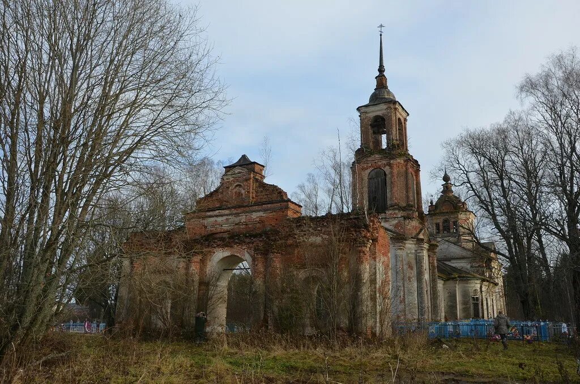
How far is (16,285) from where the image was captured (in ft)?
26.2

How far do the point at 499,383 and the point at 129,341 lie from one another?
29.8ft

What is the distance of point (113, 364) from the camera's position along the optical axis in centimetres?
908

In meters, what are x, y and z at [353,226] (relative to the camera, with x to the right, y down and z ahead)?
(2.16, 1.16, 16.70)

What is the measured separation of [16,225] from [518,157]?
844 inches

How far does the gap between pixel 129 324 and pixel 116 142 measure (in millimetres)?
11269

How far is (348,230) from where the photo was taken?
16.7 metres

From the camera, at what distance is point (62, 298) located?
28.4ft

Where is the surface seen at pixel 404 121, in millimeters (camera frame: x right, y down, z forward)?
(7420, -4562, 31828)

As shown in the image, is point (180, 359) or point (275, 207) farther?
point (275, 207)

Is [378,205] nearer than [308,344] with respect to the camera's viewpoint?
No

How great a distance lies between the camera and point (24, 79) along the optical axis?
8.31 meters

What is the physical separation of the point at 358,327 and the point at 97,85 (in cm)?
1074

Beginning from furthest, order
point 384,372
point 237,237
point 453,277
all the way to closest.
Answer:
point 453,277 → point 237,237 → point 384,372

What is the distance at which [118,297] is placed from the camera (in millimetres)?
19734

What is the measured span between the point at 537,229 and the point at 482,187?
7.35 metres

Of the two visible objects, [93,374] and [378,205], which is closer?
[93,374]

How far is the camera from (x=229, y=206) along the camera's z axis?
19281 millimetres

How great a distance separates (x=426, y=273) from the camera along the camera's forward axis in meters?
27.7

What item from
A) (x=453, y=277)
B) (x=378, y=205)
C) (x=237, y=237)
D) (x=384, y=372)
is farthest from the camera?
(x=453, y=277)

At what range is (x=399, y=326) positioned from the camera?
19.5m

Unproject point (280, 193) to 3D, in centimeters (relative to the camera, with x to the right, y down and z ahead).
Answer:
(-38, 8, 1869)

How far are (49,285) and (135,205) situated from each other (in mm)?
2653
